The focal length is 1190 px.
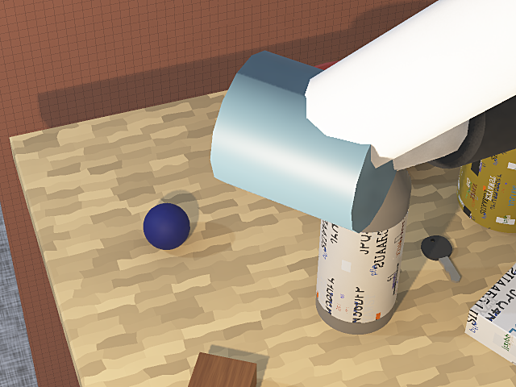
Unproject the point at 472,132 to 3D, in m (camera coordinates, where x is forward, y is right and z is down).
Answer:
(0.514, 0.093, -0.026)

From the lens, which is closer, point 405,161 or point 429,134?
point 429,134

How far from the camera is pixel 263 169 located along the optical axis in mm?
473

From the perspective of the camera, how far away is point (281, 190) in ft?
1.559

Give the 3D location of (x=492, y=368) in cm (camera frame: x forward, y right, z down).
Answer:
(93.3, 18.3, 13.6)

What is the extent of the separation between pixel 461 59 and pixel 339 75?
0.055 metres

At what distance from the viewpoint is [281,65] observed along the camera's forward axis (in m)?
0.480

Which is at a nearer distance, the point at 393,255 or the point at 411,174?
the point at 393,255

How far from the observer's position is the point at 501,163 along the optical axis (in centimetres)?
97.6

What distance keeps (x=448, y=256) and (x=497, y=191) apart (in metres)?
0.070

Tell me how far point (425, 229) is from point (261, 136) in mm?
590

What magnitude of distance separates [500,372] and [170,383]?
256mm

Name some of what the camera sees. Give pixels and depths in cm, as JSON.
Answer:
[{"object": "ball", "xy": [166, 226], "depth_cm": 99.0}]

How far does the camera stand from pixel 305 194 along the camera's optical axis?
0.469m

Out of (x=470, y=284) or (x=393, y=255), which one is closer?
(x=393, y=255)

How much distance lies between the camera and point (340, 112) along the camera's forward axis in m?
0.453

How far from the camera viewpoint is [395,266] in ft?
3.001

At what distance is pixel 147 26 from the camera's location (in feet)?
4.478
